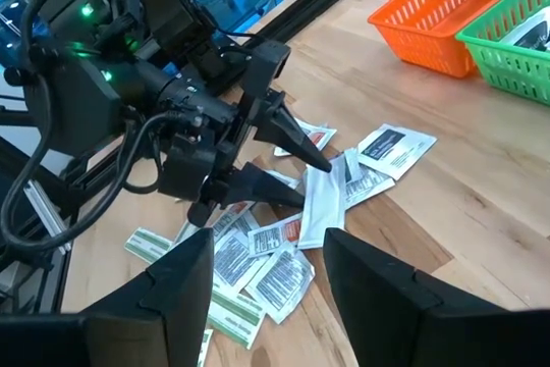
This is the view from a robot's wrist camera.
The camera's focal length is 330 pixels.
Moving straight along its axis, the tool tip reaches the level of the orange basket @ (434, 16) after 11.7 inches.
Counting only the direction the gripper points, the green basket @ (523, 70) is ahead of the jaw tips by 5.6 inches.
The three-part move needed to put the fingertips on the green strip @ (228, 305) is 0.9 inches to the left, 5.7 inches down and 5.3 inches forward.
Going by the hand-eye camera, the hand must shift toward the orange basket @ (434, 16) up.
